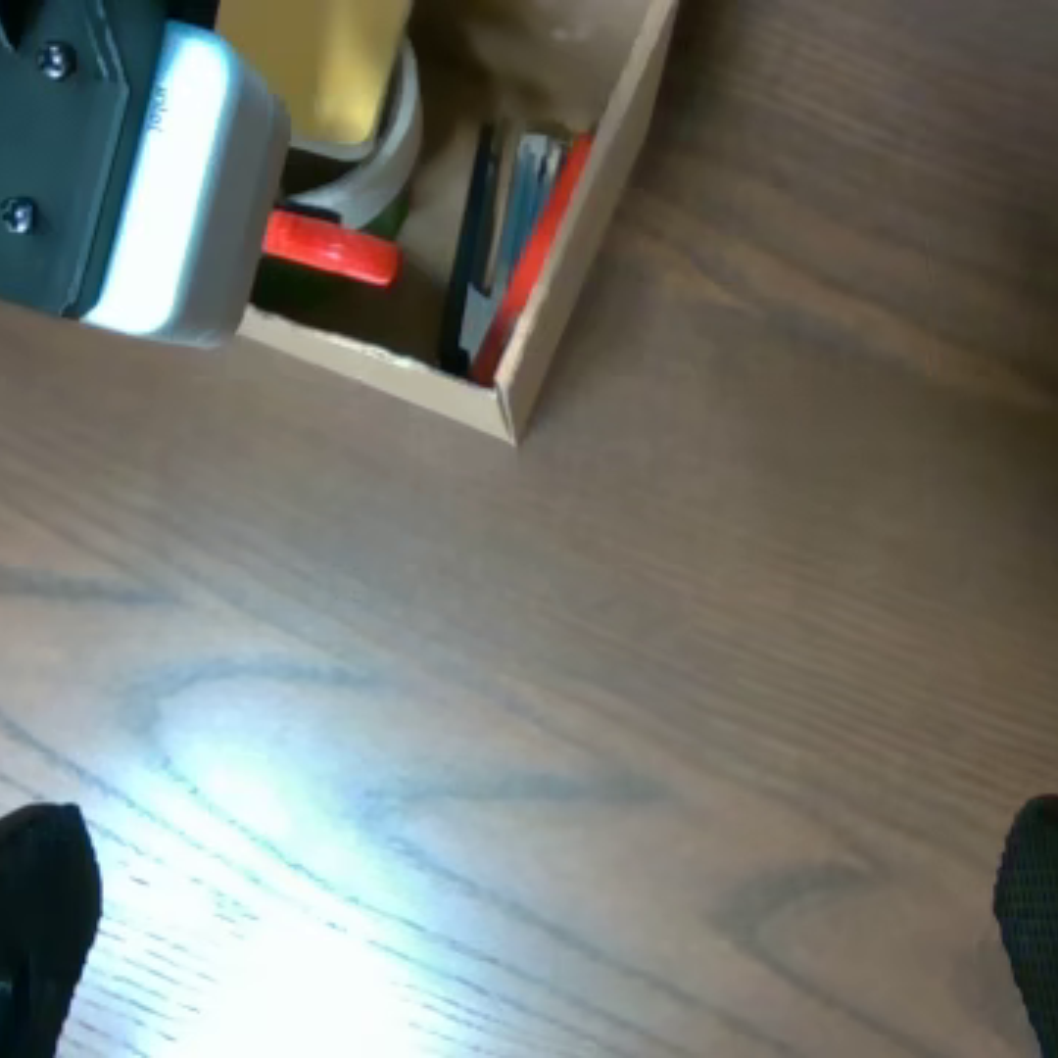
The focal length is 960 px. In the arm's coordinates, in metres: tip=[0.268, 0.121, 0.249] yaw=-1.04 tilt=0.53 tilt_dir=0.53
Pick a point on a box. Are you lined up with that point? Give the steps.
Box: at (559, 60)
Going straight down, the gripper lands at: (543, 693)
Gap right in the image ~ 0.004 m
Gap up in the image ~ 0.225 m
Image right, in the arm's axes = (cos(yaw), sin(yaw)) = (cos(-1.04), sin(-1.04)) = (0.506, -0.862)
Image up, in the arm's axes = (-sin(yaw), cos(yaw)) = (0.862, 0.506)
Move = gap right * image right + gap up * image up = 0.004 * (0.506, -0.862) + 0.225 * (0.862, 0.506) = (0.196, 0.110) m
New position = tip + move = (0.268, 0.121) + (0.196, 0.110) = (0.464, 0.231) m
Distance to move = sqrt(0.196**2 + 0.110**2) = 0.225 m
Lined up (within 0.02 m)? 0.225 >= 0.02, so no
